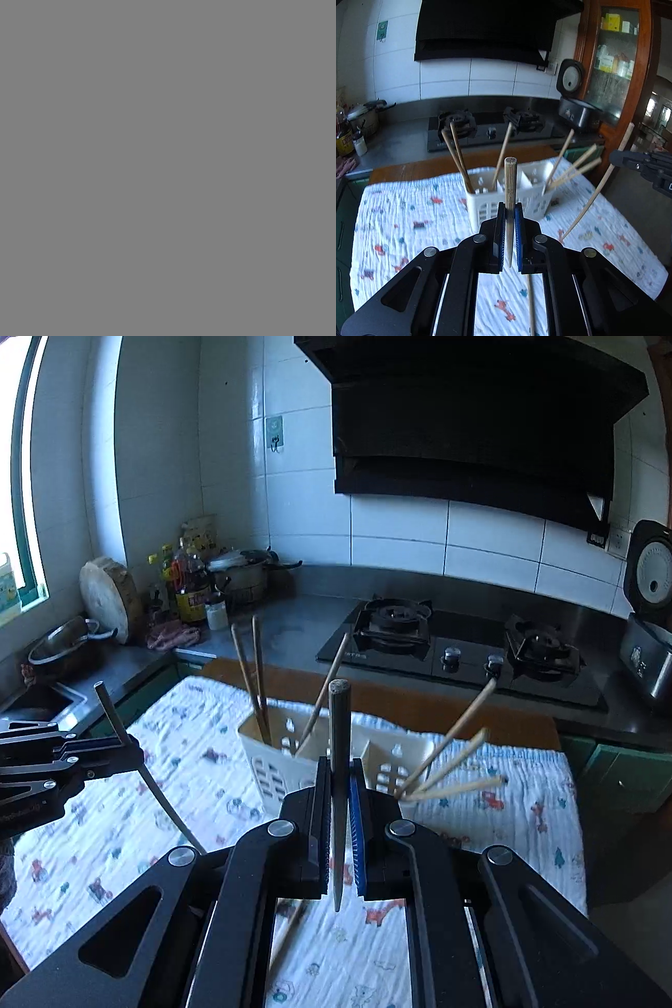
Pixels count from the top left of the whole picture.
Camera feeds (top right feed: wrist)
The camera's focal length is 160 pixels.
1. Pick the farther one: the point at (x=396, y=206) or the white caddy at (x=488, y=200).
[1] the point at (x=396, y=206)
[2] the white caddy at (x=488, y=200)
[1]
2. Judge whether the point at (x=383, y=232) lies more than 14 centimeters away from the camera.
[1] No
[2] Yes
[2]
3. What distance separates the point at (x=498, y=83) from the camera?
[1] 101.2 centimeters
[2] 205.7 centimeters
[1]
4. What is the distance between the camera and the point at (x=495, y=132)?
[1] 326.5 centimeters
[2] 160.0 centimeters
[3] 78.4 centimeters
[3]
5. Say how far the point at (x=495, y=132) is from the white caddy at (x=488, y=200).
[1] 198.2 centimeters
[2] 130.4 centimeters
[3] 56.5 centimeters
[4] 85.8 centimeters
[3]
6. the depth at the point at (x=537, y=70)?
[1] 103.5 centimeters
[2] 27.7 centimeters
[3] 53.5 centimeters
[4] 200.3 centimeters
[1]
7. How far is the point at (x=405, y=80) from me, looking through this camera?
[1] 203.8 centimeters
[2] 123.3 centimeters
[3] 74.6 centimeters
[3]
